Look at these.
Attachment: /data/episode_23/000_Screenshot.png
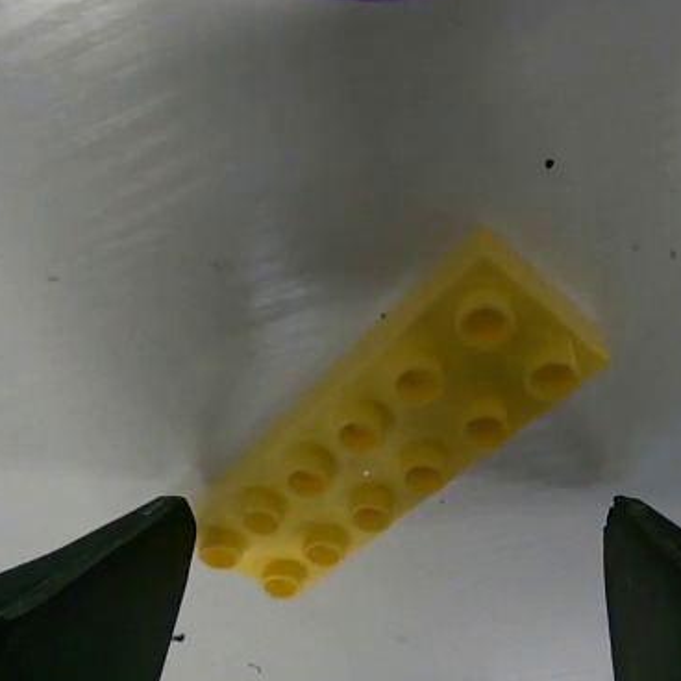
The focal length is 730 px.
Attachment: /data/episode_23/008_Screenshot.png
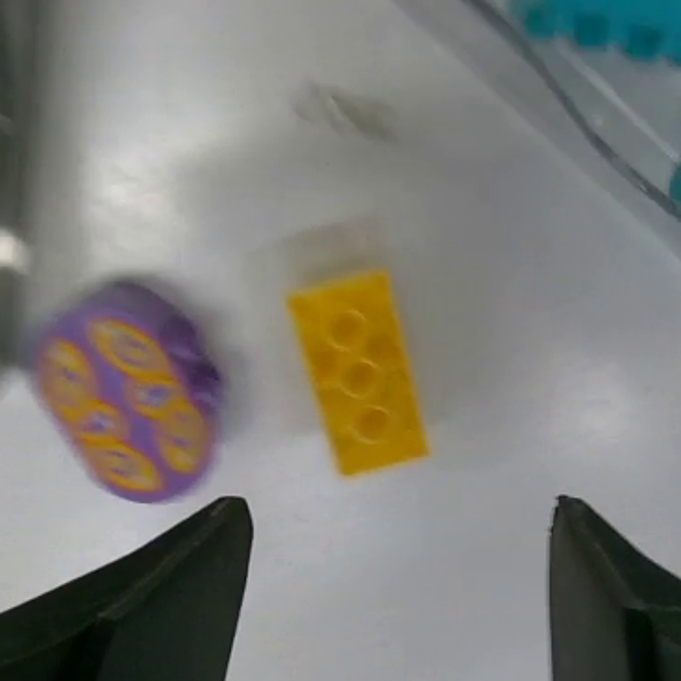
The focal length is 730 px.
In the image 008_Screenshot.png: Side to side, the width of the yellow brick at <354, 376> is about 0.030 m.
